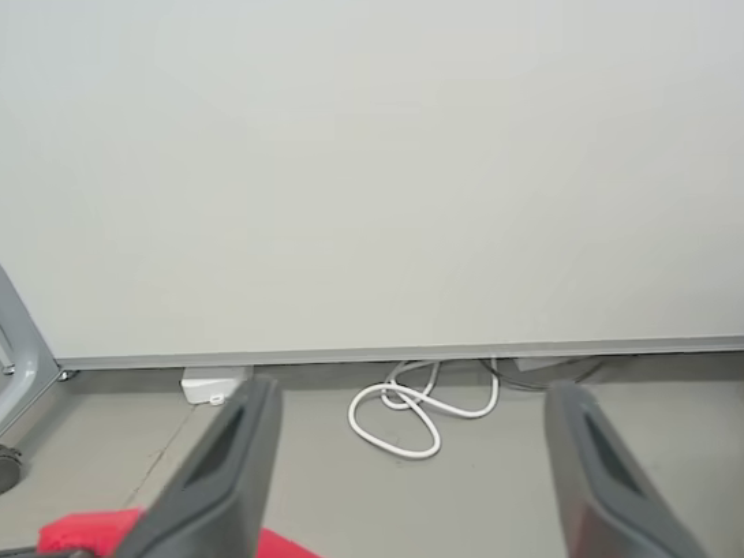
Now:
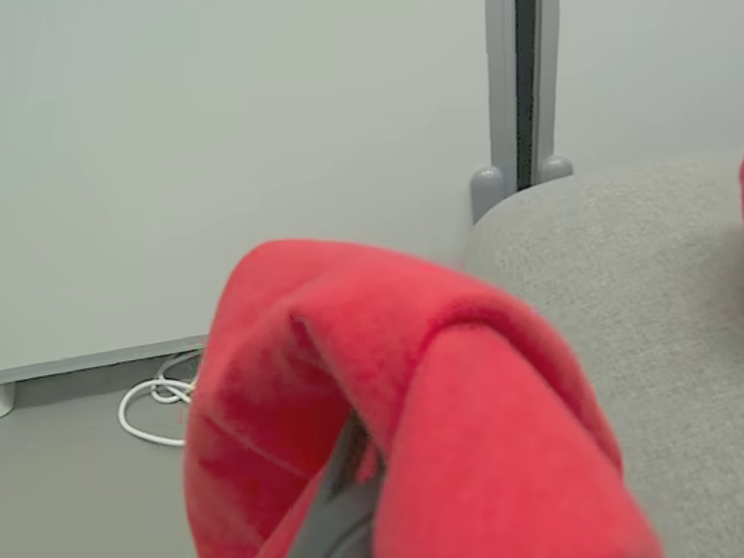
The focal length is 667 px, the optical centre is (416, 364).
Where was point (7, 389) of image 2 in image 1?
[246, 371]
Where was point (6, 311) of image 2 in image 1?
[264, 296]
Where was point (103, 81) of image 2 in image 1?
[402, 75]
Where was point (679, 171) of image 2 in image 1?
out of view
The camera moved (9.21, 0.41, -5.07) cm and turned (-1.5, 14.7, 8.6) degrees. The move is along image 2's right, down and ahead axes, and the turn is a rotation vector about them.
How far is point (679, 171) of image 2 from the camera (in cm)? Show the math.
Same point in image 1: out of view, so can't triangulate
Depth by eye ≈ 44.9 cm
